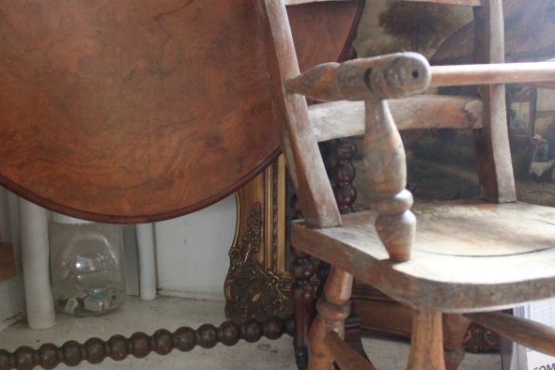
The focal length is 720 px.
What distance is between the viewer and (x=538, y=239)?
1116 millimetres

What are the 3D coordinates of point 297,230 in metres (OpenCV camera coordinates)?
(0.03, 0.08, 1.24)

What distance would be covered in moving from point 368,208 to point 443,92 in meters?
0.34

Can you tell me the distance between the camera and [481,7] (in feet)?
4.74

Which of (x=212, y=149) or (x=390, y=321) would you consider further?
(x=390, y=321)

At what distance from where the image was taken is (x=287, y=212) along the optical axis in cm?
190

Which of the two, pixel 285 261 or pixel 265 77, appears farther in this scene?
pixel 285 261

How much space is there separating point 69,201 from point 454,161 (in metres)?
0.95

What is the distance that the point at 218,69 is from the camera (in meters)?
1.42

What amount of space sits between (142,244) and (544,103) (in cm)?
120

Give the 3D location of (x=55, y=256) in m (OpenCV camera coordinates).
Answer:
(-0.65, 0.21, 2.09)

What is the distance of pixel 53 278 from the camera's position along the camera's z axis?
211cm

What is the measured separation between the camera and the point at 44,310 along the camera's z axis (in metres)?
2.01

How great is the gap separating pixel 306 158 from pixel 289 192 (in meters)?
0.67

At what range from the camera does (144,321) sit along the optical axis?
2.05 meters

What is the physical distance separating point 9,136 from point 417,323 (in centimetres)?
83

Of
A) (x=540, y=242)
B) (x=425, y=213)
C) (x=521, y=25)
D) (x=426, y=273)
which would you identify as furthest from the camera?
(x=521, y=25)

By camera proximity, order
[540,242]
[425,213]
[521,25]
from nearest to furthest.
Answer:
1. [540,242]
2. [425,213]
3. [521,25]

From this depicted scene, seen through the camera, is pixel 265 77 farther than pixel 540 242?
Yes

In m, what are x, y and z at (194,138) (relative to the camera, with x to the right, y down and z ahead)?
(-0.16, -0.09, 1.41)

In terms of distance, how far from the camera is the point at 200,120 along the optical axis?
1.41 metres

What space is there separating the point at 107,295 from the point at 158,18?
3.31 ft

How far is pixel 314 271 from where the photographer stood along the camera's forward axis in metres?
1.63
